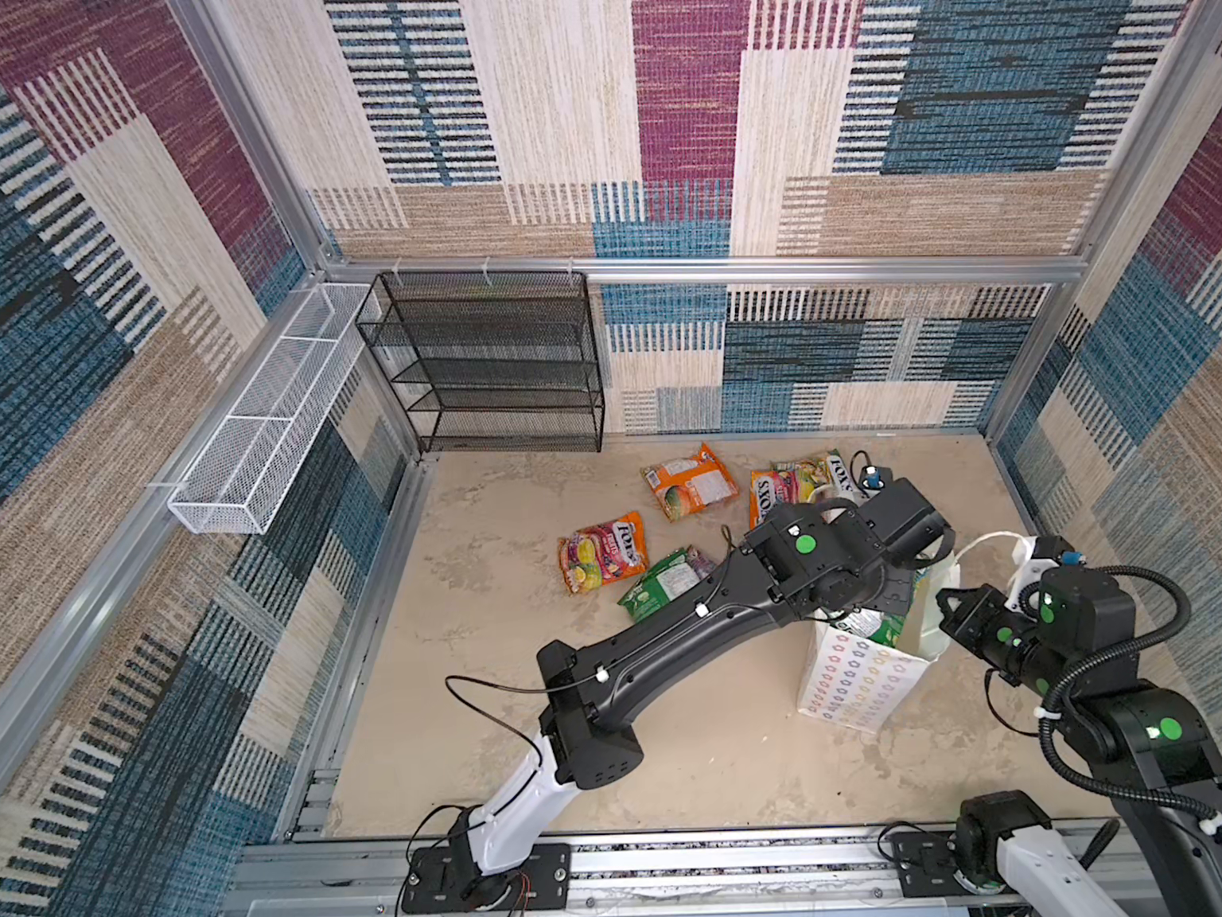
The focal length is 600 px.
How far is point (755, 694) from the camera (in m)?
0.880
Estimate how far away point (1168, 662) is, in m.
0.838
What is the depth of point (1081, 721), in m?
0.473
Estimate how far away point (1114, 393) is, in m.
0.937
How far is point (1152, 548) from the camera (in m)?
0.866
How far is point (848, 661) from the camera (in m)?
0.707
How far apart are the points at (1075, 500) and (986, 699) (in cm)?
60.5
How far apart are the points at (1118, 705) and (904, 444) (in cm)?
82.5
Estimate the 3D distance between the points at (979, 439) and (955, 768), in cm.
68.9
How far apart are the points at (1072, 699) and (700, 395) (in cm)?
85.7
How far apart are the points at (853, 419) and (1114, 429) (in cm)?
46.4
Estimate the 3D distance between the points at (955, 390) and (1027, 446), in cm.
17.5
